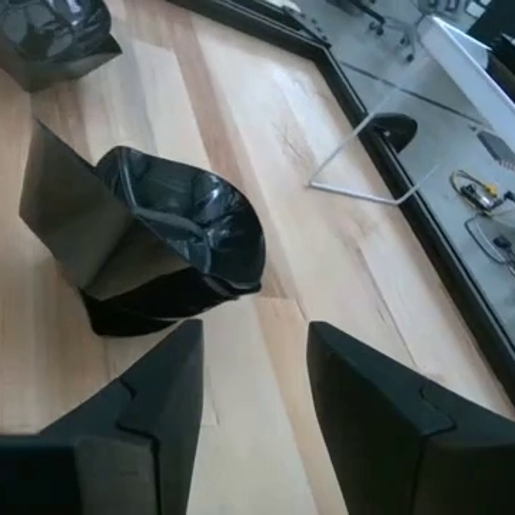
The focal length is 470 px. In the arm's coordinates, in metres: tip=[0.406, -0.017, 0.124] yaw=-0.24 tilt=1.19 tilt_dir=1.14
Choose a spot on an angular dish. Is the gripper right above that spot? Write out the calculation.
Angular dish: at (155, 235)
Going straight down, the gripper lands at: (103, 498)
Error right in the image: about -0.020 m, ignoring height (the point only appears right of the landing spot because of the viewpoint)
Error up in the image: about 0.054 m
Image right, in the arm's axes = (cos(yaw), sin(yaw)) = (cos(-0.24), sin(-0.24)) = (0.971, -0.238)
Image up, in the arm's axes = (-sin(yaw), cos(yaw)) = (0.238, 0.971)
Move = error right * image right + error up * image up = -0.020 * (0.971, -0.238) + 0.054 * (0.238, 0.971) = (-0.007, 0.057) m
New position = tip + move = (0.406, -0.017) + (-0.007, 0.057) = (0.399, 0.040) m
Length of the move = sqrt((-0.007)^2 + 0.057^2) = 0.057 m
Lined up (within 0.02 m)? 0.057 >= 0.02, so no
